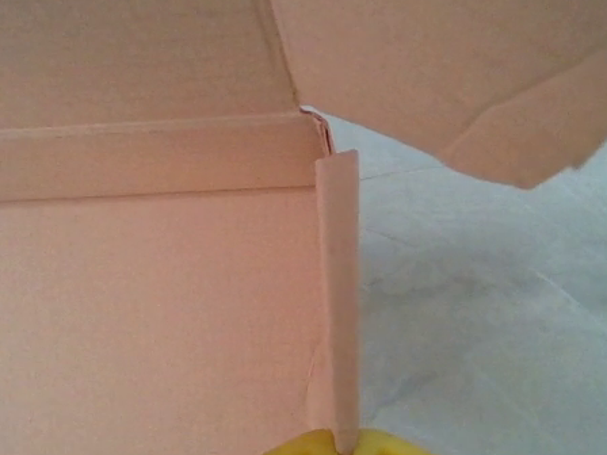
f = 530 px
- pixel (x=465, y=267) → pixel (x=506, y=252) length (meters): 0.013
- pixel (x=305, y=114) or pixel (x=77, y=321) nearer camera: pixel (x=305, y=114)
- depth of pixel (x=216, y=228) (meters): 0.122
